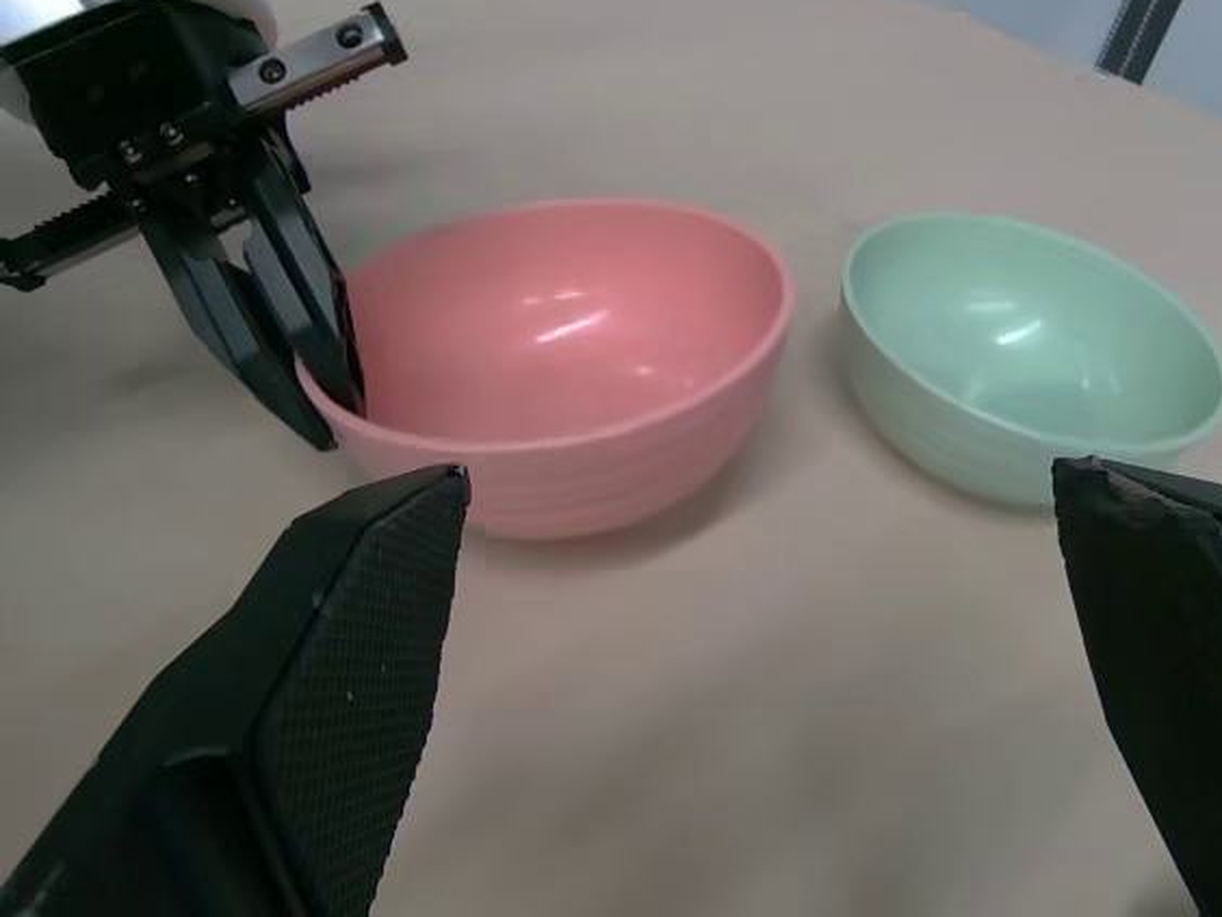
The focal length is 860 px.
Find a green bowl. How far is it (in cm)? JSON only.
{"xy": [1008, 347], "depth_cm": 31.9}
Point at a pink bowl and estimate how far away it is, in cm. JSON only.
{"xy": [579, 352], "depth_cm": 29.4}
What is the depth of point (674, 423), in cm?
20.6
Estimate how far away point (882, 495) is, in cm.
27.5
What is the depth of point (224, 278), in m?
0.215
